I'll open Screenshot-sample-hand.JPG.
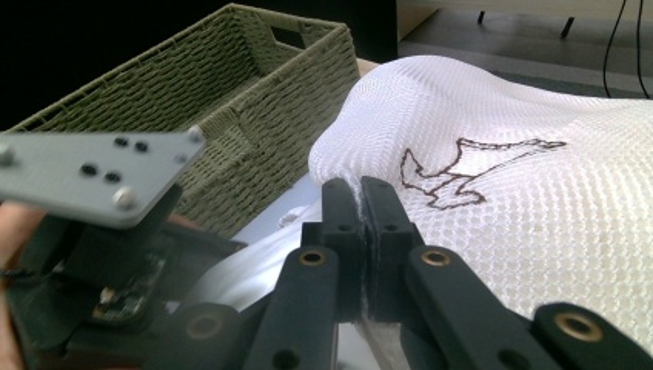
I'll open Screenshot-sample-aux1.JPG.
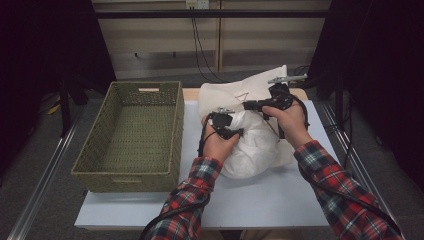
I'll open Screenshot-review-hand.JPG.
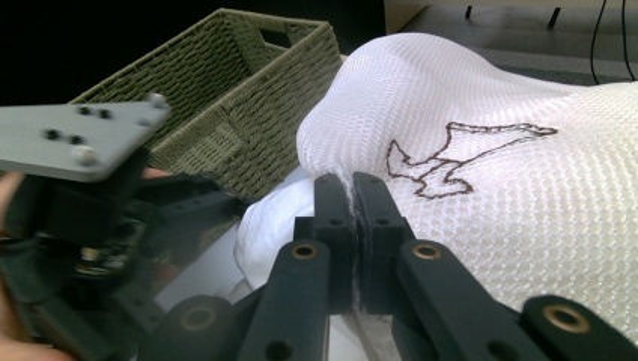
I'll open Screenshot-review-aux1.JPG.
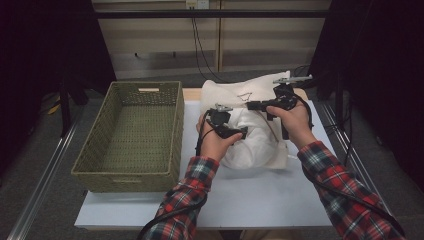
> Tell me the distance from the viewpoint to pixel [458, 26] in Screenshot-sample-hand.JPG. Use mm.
approx. 1754 mm
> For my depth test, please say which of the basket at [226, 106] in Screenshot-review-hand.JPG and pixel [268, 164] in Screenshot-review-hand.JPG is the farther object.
pixel [268, 164] in Screenshot-review-hand.JPG
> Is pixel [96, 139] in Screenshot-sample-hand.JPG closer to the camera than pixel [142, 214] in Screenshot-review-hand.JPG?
yes
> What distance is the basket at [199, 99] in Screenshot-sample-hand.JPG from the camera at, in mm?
approx. 519 mm
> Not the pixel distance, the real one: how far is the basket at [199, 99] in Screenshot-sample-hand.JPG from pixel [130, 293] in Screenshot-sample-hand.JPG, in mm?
approx. 442 mm
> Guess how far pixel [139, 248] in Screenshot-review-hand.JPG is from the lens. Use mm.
approx. 149 mm
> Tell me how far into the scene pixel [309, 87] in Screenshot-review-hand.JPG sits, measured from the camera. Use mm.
approx. 358 mm
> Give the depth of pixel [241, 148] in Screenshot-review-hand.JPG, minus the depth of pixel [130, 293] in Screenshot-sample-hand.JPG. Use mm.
202 mm
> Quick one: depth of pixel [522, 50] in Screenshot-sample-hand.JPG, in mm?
approx. 1480 mm
